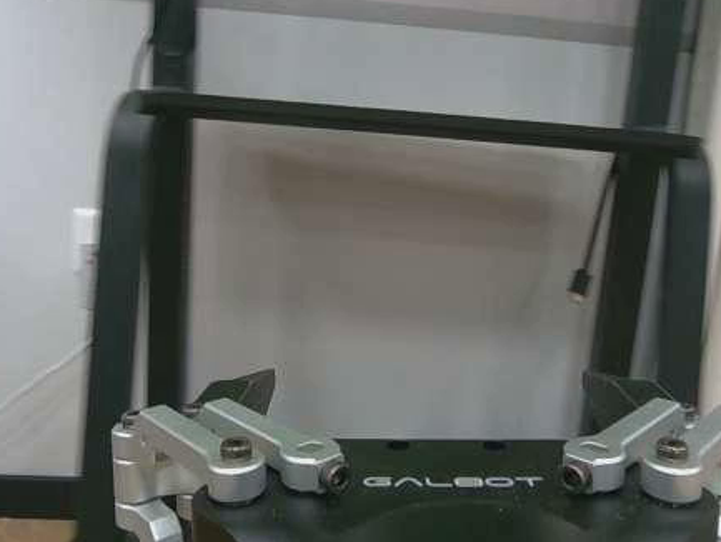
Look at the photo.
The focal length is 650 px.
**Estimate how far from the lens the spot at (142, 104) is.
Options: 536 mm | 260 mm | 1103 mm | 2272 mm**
536 mm

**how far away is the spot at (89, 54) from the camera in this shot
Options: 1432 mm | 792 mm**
792 mm

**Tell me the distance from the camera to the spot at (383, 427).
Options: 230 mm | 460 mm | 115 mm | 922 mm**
922 mm

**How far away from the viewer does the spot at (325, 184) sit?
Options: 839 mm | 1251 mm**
839 mm

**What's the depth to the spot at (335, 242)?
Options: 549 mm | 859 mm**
859 mm

